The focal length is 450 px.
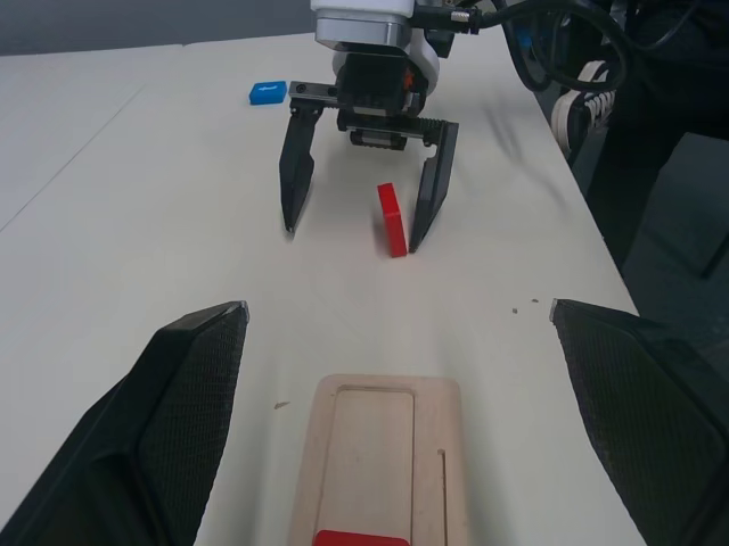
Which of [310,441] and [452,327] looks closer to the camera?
[310,441]

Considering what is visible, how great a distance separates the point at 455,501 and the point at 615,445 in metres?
0.091

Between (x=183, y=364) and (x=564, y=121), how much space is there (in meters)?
0.923

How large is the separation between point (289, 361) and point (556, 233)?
0.530ft

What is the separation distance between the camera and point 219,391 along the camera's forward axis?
85mm

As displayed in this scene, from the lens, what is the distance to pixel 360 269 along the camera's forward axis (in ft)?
0.808

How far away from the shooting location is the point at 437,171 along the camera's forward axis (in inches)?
9.95

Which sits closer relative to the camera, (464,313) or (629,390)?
(629,390)

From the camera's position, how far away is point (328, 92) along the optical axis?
0.253m

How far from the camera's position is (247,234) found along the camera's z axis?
0.912 ft

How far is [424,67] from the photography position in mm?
241

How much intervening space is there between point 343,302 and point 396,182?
0.108 m

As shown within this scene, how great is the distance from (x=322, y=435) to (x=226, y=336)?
101 millimetres

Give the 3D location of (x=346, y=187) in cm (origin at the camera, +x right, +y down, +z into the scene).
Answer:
(-1.2, -5.9, 30.4)

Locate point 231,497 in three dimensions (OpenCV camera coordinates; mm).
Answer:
(-49, 84, 166)

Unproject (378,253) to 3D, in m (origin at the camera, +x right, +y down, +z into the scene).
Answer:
(0.008, -0.012, 0.254)

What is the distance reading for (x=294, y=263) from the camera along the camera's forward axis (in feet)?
0.839

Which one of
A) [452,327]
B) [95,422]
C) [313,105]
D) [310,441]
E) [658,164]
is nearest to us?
[95,422]

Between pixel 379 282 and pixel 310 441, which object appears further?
pixel 379 282

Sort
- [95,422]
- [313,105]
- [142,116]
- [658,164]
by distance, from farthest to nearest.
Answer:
[658,164]
[142,116]
[313,105]
[95,422]

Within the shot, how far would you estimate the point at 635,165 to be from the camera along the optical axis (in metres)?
0.920

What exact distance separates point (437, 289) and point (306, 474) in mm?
110

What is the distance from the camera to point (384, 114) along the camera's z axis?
241 mm
